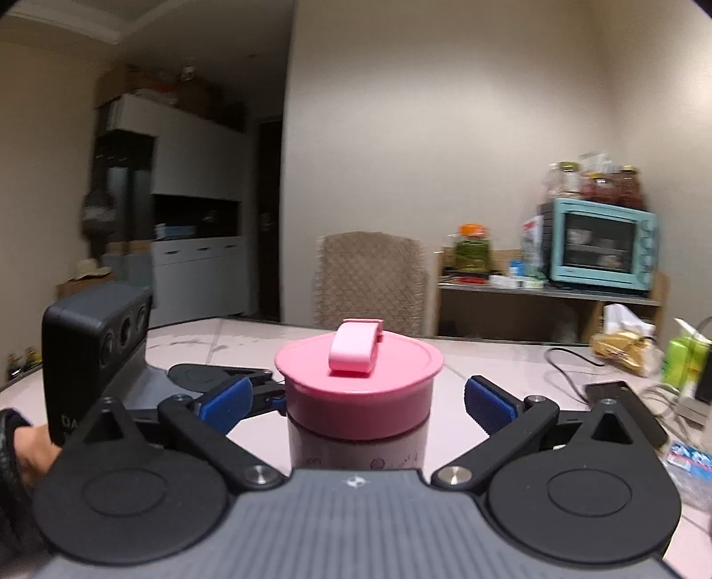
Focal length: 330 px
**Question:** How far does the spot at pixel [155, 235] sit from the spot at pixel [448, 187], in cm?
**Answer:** about 209.7 cm

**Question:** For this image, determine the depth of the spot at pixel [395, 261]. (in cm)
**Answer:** about 127.0 cm

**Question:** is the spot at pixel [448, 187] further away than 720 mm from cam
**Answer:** yes

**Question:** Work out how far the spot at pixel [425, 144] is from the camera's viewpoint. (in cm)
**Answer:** about 126.7 cm

